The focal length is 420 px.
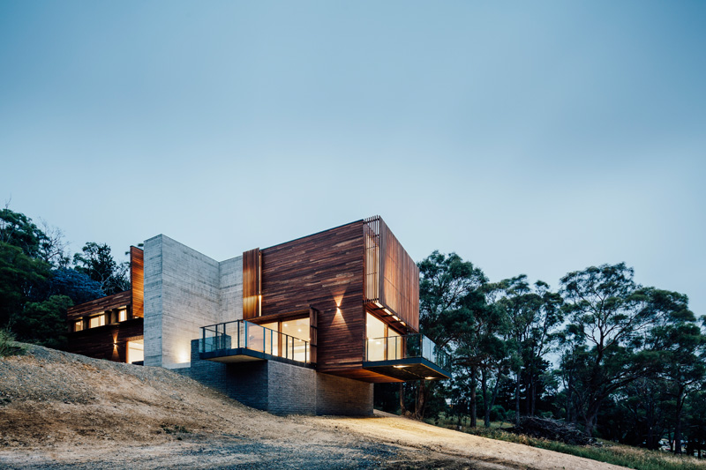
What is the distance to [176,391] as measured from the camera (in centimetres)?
1288

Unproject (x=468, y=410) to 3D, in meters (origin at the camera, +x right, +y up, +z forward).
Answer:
(10.23, -15.60, 37.50)

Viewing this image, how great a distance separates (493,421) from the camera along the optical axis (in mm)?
40188

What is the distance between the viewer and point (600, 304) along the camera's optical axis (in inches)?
1233

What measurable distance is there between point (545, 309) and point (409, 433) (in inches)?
1055

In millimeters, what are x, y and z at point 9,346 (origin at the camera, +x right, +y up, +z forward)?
(-8504, -2751, 10445)

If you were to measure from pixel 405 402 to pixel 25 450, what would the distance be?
1076 inches

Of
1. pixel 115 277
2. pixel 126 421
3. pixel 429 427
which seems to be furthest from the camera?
pixel 115 277

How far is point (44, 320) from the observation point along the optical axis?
80.3 feet

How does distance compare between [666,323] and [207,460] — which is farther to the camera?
[666,323]

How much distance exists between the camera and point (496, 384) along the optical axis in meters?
33.5

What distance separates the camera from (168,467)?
18.7 feet

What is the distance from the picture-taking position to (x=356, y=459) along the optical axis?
751 cm

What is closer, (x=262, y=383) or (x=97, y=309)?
(x=262, y=383)

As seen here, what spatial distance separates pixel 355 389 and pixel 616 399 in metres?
34.3

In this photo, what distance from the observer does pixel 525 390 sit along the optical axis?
4181 centimetres

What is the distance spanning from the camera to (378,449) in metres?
8.91

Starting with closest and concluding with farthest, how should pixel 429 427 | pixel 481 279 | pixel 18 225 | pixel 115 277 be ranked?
pixel 429 427, pixel 481 279, pixel 18 225, pixel 115 277

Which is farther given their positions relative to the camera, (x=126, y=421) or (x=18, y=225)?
(x=18, y=225)

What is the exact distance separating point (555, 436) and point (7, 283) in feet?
108

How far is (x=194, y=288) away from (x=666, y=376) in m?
30.9

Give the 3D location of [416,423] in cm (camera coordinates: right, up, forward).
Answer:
(272, -813, 1817)

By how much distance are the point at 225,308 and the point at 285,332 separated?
5.92 meters
